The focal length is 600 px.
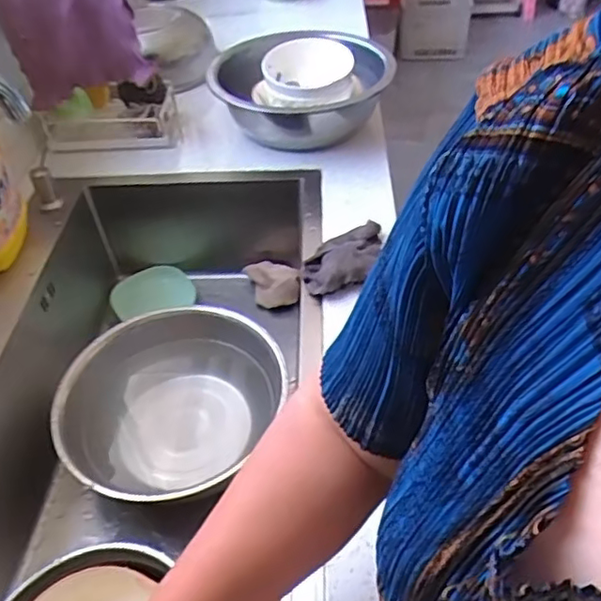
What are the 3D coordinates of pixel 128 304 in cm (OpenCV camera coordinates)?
(-29.8, 0.7, 103.6)

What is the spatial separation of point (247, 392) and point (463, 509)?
2.027 feet

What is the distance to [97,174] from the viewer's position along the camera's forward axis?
99.5 centimetres

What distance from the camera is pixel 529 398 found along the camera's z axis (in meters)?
0.222

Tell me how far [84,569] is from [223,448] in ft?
0.828

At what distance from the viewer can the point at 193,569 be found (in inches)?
14.94

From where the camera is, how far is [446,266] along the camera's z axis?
0.791 ft

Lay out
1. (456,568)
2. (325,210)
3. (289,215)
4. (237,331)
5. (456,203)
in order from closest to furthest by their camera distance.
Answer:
(456,203) → (456,568) → (237,331) → (325,210) → (289,215)

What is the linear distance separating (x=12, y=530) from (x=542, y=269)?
84.4 cm

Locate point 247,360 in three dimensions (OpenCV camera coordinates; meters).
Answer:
(-0.075, 0.084, 0.849)

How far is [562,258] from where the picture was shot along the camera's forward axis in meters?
0.215

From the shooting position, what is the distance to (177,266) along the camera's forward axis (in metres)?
1.090

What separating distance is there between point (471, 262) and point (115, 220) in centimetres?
86.2

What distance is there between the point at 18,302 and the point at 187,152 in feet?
1.296

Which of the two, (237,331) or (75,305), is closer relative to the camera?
(237,331)

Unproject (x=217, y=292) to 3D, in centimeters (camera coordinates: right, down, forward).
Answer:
(-14.8, -1.4, 106.4)

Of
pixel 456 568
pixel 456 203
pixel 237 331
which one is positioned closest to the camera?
pixel 456 203

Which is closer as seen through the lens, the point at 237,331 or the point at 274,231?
the point at 237,331

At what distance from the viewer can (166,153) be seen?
3.393 ft

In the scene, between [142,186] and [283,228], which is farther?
[283,228]

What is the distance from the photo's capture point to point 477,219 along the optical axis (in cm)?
22.3

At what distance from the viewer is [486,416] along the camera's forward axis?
23.9 centimetres

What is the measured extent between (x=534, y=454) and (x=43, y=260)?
0.829 m
